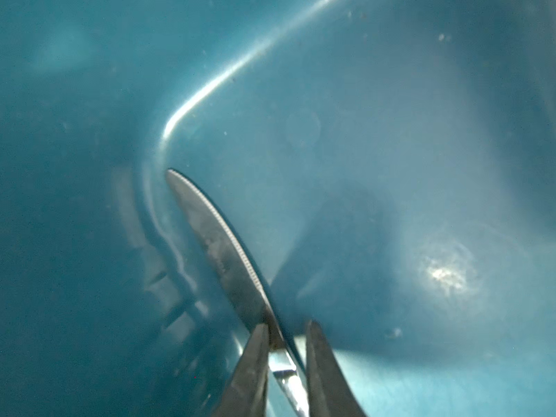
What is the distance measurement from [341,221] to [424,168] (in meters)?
0.030

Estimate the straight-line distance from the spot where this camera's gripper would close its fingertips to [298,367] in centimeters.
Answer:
1.4

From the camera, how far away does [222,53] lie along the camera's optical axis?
7.8 cm

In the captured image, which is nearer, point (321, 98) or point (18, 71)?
point (18, 71)

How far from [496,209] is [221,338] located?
0.352 feet

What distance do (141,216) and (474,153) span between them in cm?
11.3

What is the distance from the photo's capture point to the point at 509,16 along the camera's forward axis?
0.057 metres

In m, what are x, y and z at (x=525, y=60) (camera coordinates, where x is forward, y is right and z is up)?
(0.058, 0.065, 0.036)

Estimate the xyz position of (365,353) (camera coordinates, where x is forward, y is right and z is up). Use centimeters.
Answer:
(9.1, 3.4, -5.2)

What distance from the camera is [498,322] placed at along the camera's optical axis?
0.075m

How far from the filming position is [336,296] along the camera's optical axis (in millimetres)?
89

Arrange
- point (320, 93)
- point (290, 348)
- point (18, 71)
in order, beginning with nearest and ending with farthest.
point (18, 71)
point (320, 93)
point (290, 348)

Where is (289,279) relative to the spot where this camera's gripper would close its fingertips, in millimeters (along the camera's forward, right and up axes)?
(-3, 3, 22)

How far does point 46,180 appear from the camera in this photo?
0.212ft

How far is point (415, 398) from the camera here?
0.296ft

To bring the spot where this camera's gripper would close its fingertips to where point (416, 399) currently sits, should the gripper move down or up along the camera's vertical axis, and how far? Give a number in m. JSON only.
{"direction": "down", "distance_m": 0.021}

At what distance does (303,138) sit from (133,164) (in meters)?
0.062

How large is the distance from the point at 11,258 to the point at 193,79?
2.71 inches

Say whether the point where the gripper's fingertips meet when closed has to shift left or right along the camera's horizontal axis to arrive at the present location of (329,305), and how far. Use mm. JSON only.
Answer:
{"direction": "right", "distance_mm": 18}

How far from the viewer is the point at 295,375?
9.7cm

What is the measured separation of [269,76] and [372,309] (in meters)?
0.086

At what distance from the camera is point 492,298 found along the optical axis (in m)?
0.074

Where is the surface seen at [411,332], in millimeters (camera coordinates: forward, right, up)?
(84, 48, -42)

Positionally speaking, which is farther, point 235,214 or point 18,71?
point 235,214

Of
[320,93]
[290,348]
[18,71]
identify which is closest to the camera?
[18,71]

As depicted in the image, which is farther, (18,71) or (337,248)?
(337,248)

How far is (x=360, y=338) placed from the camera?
0.295ft
